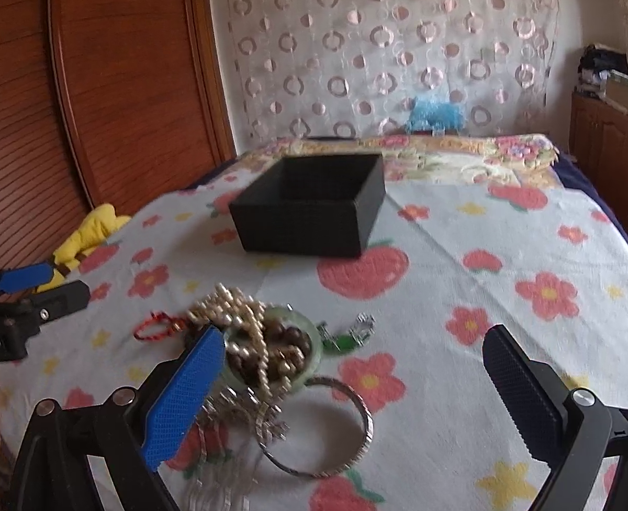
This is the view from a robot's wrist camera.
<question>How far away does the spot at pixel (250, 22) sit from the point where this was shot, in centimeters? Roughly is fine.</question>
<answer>182 centimeters.</answer>
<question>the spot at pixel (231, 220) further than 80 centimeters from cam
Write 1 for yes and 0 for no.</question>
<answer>0</answer>
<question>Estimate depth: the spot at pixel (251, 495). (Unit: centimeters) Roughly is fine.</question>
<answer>14 centimeters.</answer>
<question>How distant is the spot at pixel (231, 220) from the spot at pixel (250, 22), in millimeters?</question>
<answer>2156 millimeters.</answer>
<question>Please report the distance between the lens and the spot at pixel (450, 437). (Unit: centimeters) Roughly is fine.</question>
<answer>14 centimeters.</answer>
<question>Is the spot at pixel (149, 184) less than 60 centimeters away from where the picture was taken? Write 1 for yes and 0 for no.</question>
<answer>0</answer>
